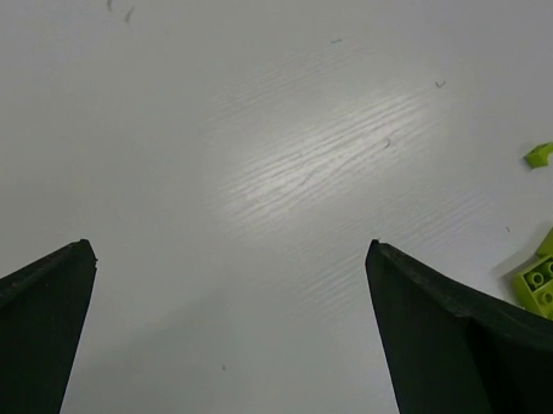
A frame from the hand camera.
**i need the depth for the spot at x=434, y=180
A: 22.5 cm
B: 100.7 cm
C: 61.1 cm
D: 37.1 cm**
D

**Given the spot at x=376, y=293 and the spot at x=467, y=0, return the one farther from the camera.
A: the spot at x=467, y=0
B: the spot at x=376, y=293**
A

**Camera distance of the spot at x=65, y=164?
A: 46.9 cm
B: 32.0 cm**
B

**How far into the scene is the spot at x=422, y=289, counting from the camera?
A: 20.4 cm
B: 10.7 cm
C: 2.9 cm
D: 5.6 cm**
B

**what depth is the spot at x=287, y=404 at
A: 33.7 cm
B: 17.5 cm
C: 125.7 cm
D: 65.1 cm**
A

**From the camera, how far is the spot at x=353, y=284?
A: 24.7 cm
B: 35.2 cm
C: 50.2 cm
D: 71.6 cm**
B

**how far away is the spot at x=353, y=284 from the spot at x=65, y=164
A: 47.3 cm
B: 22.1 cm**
B

